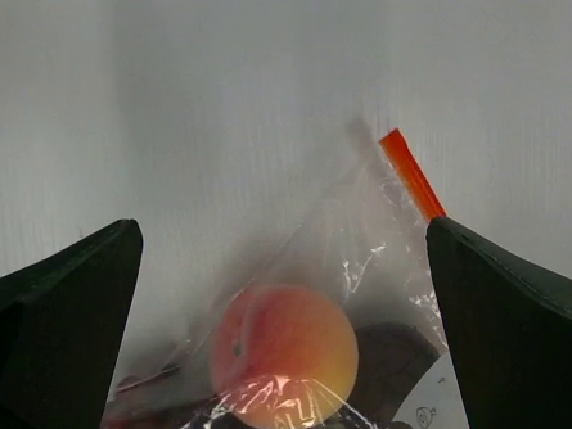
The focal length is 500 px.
Pick the item nearer the photo's left edge: the red-orange zip strip or the orange-yellow fruit at pixel (286, 347)?
The orange-yellow fruit
To centre the red-orange zip strip in the shot, which way should the camera pan, left or right?
Right
With y measured downward from the top of the image, whose center has the higher y number, the orange-yellow fruit at pixel (286, 347) or the red-orange zip strip?
The orange-yellow fruit
